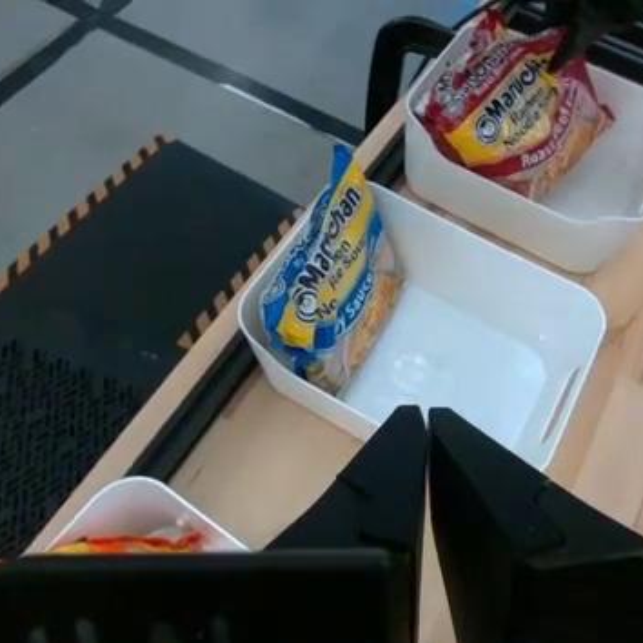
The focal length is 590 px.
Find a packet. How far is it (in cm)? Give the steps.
Location: (331, 293)
Opposite edges: (292, 372), (374, 207)
Apparent span = √((374 - 292)² + (372 - 207)²) = 184 px
Actual span ≈ 11.9 cm
Depth = focal length × actual span / apparent span = 590 × 11.9 / 184 = 38.2 cm
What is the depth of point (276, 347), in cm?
33.8
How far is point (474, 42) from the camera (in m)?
0.456
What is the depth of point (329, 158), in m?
1.635
